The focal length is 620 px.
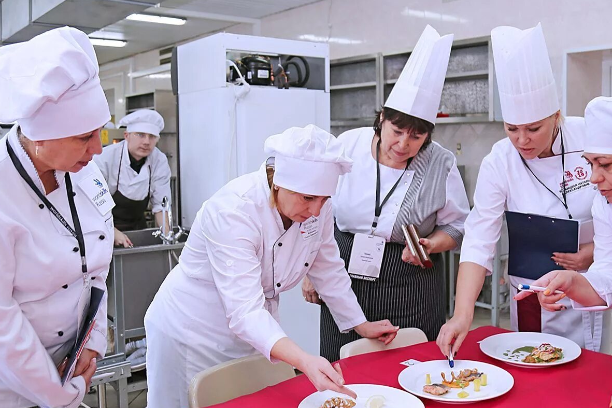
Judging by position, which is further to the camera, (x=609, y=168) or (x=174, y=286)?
(x=174, y=286)

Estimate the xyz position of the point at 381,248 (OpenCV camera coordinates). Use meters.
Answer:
(0.29, 0.17, 2.37)

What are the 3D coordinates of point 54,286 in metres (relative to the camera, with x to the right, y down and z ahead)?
(-0.65, 0.21, 1.68)

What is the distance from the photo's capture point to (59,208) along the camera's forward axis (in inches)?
67.0

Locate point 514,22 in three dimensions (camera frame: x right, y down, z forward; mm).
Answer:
(1800, -1572, 5227)

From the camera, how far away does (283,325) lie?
13.2 feet

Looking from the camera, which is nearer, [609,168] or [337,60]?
[609,168]

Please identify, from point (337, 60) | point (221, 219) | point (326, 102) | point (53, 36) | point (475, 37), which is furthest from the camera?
point (337, 60)

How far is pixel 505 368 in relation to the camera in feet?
5.97

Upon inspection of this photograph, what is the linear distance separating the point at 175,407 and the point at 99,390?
2.77 ft

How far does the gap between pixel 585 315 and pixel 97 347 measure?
1.63m

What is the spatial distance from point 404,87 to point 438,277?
2.57 feet

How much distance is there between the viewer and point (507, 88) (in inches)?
81.9

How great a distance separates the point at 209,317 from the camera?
2033mm

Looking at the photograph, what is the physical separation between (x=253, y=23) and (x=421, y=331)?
271 inches

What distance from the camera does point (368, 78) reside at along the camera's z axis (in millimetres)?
6582

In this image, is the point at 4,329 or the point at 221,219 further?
the point at 221,219

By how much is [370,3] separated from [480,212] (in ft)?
16.2

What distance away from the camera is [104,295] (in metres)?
1.87

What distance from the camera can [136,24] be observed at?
8.46 m

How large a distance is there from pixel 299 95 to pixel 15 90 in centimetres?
285

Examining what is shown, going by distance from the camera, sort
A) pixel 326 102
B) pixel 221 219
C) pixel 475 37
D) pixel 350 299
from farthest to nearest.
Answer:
pixel 475 37, pixel 326 102, pixel 350 299, pixel 221 219

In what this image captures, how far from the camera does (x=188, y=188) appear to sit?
14.8 feet
